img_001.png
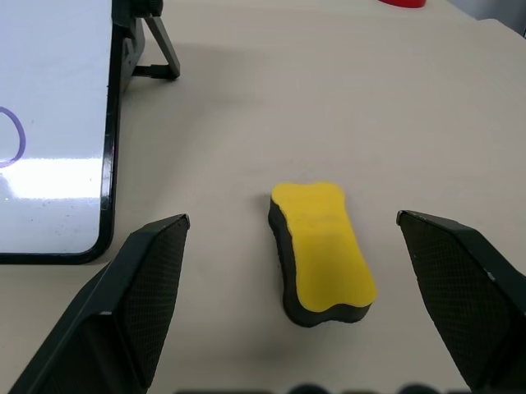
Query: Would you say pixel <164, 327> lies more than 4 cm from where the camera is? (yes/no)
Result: Yes
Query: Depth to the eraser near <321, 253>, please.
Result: About 14.5 cm
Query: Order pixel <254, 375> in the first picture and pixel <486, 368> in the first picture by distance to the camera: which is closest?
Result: Pixel <486, 368> in the first picture
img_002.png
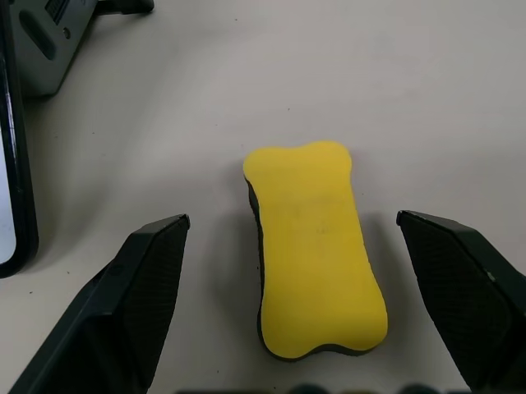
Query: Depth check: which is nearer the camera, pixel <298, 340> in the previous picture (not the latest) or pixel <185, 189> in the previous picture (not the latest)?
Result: Pixel <298, 340> in the previous picture (not the latest)
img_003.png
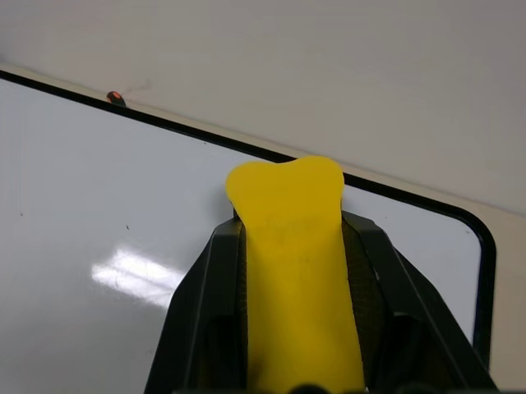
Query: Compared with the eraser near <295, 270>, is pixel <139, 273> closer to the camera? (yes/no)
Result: No
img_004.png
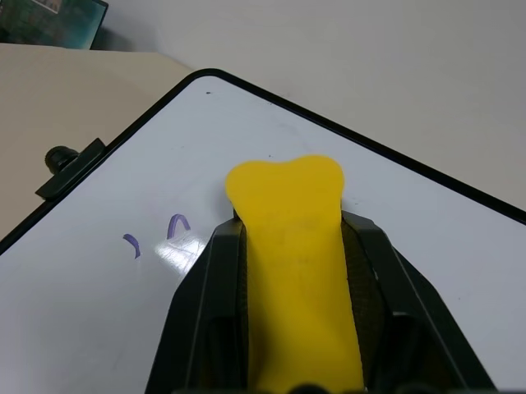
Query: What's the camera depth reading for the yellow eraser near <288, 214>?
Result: About 9.5 cm
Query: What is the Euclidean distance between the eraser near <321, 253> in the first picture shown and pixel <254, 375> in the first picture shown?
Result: About 5.8 cm
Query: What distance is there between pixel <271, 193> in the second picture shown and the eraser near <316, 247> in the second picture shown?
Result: About 2.3 cm
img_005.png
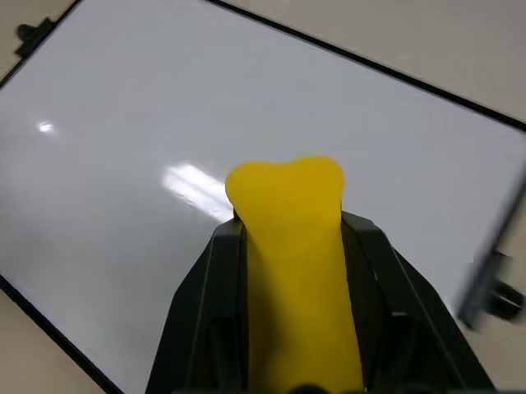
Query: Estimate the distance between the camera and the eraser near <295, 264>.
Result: About 8.8 cm
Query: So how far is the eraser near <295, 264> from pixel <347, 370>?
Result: About 2.8 cm
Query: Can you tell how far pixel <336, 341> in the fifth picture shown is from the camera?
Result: About 7.9 cm
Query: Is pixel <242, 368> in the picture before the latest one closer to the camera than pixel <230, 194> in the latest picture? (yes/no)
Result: Yes
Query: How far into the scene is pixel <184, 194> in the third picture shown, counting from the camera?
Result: About 12.3 cm
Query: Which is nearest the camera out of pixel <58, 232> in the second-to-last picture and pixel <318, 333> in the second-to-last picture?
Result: Pixel <318, 333> in the second-to-last picture
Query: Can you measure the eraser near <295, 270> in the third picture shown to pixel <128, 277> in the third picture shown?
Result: About 6.0 cm
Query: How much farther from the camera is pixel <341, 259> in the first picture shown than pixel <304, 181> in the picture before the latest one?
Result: 4.5 cm
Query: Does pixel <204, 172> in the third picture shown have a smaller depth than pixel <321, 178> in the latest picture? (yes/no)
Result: No
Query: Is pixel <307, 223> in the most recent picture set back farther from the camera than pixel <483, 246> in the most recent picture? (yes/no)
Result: No
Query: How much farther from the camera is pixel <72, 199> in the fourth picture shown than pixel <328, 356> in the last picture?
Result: 5.1 cm
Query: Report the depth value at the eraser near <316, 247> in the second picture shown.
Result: About 9.7 cm
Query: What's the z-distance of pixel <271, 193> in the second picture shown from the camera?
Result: About 10.6 cm
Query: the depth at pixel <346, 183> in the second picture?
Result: About 10.9 cm
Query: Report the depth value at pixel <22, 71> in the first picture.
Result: About 15.5 cm
